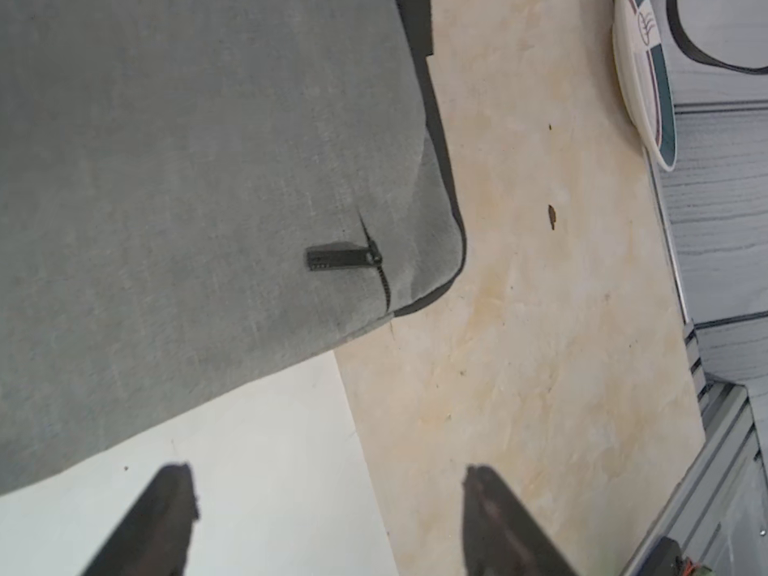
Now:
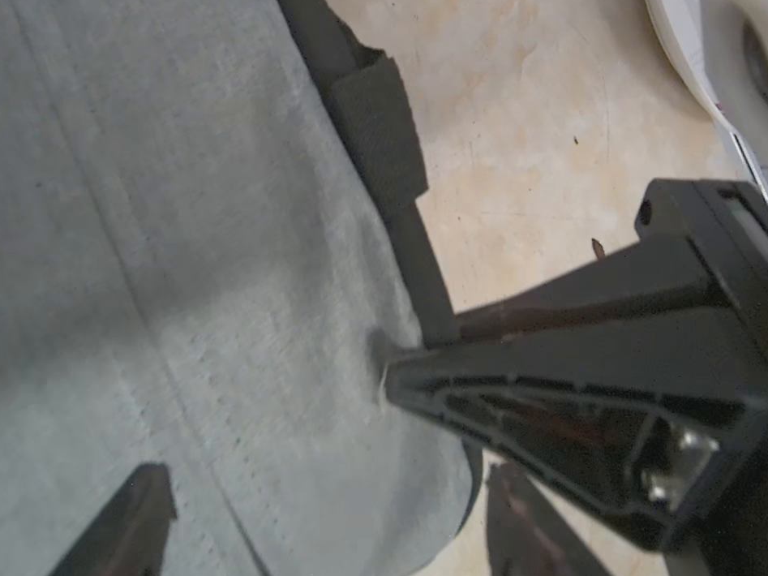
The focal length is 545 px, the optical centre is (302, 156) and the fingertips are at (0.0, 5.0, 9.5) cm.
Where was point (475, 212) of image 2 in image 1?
[474, 146]
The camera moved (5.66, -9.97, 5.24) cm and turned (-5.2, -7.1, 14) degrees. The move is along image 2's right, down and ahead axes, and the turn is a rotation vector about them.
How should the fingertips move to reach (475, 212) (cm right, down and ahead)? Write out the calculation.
In image 1: (474, 146)
Lens distortion: small
With the camera's turn undone = (474, 146) rotated by (5.2, 7.1, -14) degrees = (539, 43)
Disparity in y = 43 − 212 = -169 px
Pixels from centre = 43 − 156 = -113 px
Depth = (focal length × move down − pixels from centre × move ahead) ÷ disparity = (545 × (-9.97) − (-113) × 5.24) ÷ (-169) = (-5433.65 − (-592.12)) ÷ (-169) = -4841.53 ÷ (-169) = 28.6 cm
Right of the camera = (x − centre x) × depth ÷ focal length = (475 − 302) × 28.6 ÷ 545 = 9.1 cm
Down from the camera = (y − centre y) × depth ÷ focal length = (212 − 156) × 28.6 ÷ 545 = 2.9 cm
Offset = (right, down, depth) − fingertips = (9.1, 2.9, 28.6) − (0.0, 5.0, 9.5) = (9.1, -2.1, 19.1) cm
Between the fingers? no
